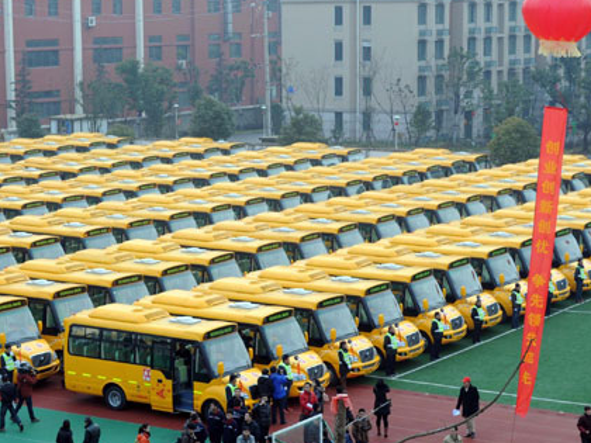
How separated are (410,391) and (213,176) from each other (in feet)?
82.7

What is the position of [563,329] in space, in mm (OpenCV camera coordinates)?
(6787, 2746, 34775)

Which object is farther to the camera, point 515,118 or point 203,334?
point 515,118

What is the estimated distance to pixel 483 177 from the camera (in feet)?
168

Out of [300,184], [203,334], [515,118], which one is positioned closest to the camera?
[203,334]

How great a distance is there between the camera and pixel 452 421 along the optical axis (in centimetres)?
2667

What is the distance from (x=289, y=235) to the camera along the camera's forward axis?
3886 centimetres

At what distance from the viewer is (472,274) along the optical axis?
3500cm

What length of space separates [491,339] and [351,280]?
4116mm

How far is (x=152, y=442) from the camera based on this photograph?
25.7 metres

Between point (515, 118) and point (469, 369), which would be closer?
point (469, 369)

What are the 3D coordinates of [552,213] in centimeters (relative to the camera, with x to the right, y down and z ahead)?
(430, -14, 2301)

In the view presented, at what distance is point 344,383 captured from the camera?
29050 millimetres

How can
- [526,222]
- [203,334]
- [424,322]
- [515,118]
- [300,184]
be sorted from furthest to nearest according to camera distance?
[515,118] → [300,184] → [526,222] → [424,322] → [203,334]

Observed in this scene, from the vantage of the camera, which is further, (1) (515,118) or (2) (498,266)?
(1) (515,118)

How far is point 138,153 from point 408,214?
20.9 metres

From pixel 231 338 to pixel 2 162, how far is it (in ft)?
117

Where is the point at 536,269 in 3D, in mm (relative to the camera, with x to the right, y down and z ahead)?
(4119, 818, 23434)

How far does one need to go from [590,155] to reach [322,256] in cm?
4525

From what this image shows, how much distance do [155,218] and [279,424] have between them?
17.2 metres

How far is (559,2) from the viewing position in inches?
824

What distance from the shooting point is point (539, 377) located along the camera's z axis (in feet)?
98.9

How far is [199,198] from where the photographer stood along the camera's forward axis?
45772 mm
